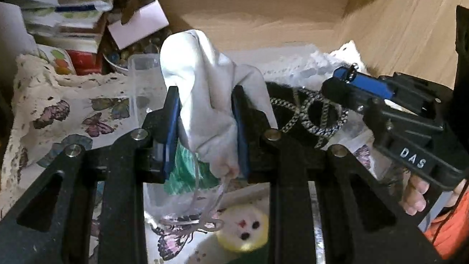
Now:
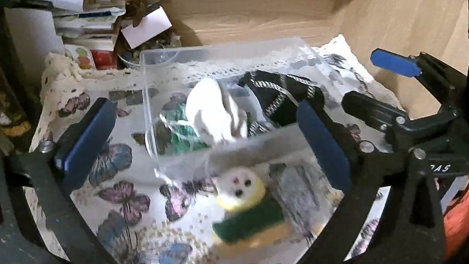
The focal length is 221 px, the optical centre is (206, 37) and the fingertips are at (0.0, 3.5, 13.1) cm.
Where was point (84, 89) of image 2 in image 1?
[62, 97]
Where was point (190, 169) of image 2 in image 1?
[187, 201]
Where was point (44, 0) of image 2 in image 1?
out of view
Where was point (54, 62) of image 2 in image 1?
[27, 65]
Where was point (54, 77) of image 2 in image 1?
[27, 82]
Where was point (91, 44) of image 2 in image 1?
[70, 44]
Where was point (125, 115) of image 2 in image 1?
[110, 132]
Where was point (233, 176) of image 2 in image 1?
[239, 219]
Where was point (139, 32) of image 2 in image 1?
[130, 30]
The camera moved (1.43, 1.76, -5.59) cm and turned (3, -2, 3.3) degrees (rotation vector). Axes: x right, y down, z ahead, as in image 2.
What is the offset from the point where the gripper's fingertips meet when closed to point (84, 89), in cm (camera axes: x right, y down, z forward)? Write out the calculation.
In image 1: (62, 97)
Lens distortion: too large to triangulate
Depth by eye: about 27.2 cm
Right of the camera: about -17.2 cm
Down from the camera: about 7.4 cm
Offset = (right, down, depth) - fingertips = (-17.2, 7.4, 27.2) - (0.0, 3.5, 13.1) = (-17.2, 3.9, 14.1) cm
Between the fingers? no
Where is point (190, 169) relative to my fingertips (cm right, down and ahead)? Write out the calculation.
In image 1: (187, 201)
Lens distortion: too large to triangulate
Depth by eye: about 17.8 cm
Right of the camera: about -1.5 cm
Down from the camera: about 12.3 cm
Offset = (right, down, depth) - fingertips = (-1.5, 12.3, 17.8) - (0.0, 3.5, 13.1) = (-1.5, 8.8, 4.7) cm
Between the fingers? no
